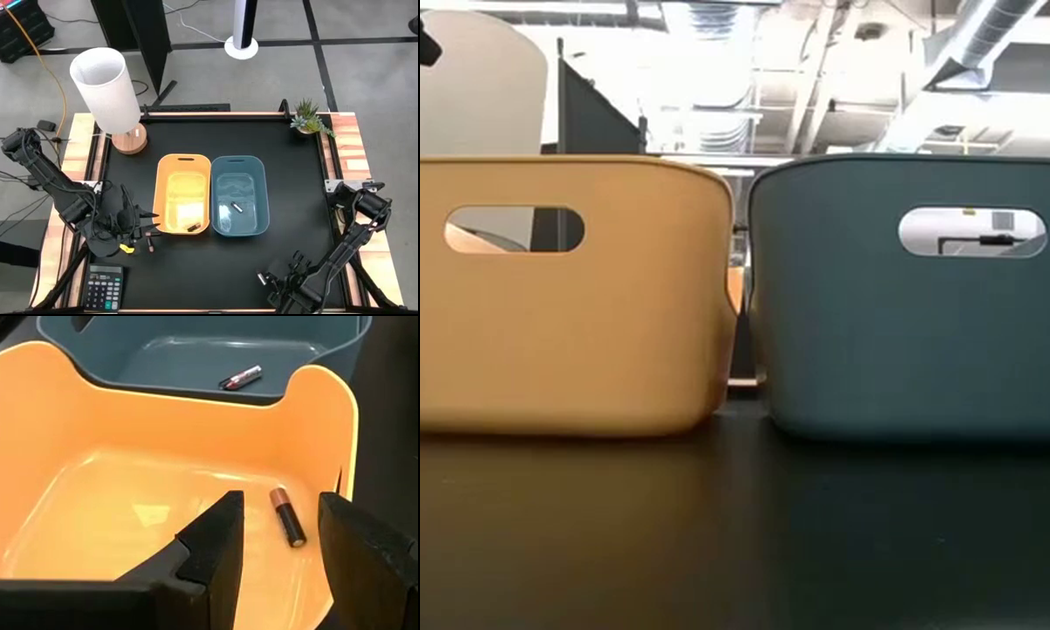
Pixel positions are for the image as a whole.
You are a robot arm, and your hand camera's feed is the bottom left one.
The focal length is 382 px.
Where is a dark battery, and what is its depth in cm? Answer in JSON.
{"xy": [287, 518], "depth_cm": 29.9}
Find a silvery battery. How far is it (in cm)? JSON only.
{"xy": [242, 378], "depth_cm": 45.1}
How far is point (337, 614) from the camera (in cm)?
27.1
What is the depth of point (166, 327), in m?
0.524
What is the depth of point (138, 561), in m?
0.296
